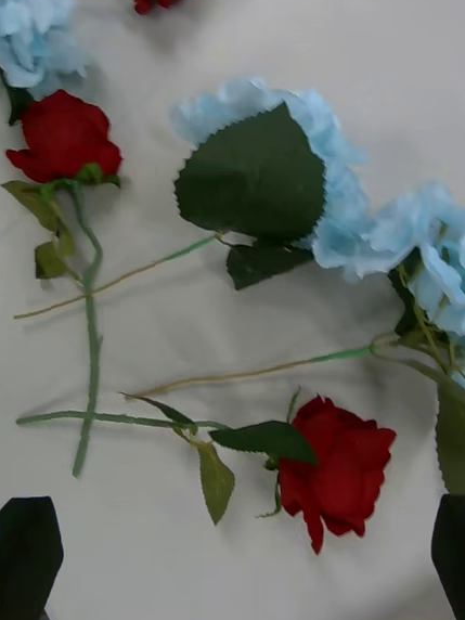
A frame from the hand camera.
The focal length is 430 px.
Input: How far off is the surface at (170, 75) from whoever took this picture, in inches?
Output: around 14.4 in
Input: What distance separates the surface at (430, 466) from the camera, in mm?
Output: around 291 mm
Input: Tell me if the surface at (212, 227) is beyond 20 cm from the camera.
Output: yep
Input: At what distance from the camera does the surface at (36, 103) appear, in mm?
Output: around 328 mm
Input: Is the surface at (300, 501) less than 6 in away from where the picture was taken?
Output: nope
